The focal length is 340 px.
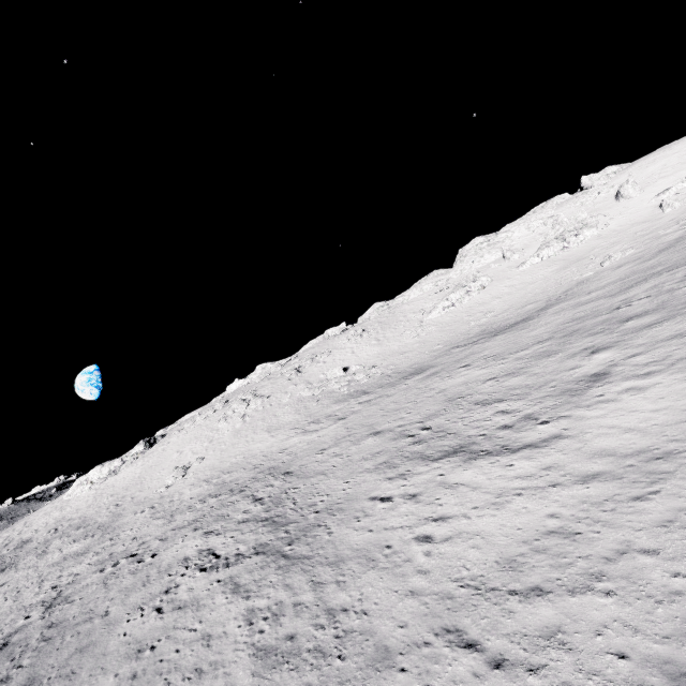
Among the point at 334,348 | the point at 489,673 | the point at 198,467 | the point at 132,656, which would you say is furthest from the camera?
the point at 334,348

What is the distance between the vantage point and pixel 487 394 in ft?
67.5

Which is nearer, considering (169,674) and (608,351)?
(169,674)

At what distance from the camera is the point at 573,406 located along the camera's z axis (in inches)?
598

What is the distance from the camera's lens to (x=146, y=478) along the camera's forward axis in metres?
41.2

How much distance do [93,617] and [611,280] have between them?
45081mm

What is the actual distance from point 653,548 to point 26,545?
173 ft

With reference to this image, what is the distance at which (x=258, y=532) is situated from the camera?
16828mm

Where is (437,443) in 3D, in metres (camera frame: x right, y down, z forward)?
(4.92, 5.20, 17.80)

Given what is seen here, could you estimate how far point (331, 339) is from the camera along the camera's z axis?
62.7 metres

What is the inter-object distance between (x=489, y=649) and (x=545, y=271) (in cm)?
5065

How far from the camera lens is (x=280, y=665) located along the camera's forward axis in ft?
30.4

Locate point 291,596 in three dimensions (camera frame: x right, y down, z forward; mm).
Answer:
(-1765, 8609, 11648)

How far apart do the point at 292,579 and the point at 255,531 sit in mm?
5275

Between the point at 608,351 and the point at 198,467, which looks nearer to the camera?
the point at 608,351

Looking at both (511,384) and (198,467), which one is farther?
(198,467)

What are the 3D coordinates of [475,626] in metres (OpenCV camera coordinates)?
(3.14, 6.72, 8.12)

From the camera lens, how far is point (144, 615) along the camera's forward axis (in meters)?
14.0

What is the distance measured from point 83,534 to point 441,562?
124 feet

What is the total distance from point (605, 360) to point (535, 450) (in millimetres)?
7534

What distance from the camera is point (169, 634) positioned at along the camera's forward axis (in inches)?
481

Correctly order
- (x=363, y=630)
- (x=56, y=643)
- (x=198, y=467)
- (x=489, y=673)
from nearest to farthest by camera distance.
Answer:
(x=489, y=673)
(x=363, y=630)
(x=56, y=643)
(x=198, y=467)

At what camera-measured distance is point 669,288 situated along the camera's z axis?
2153cm
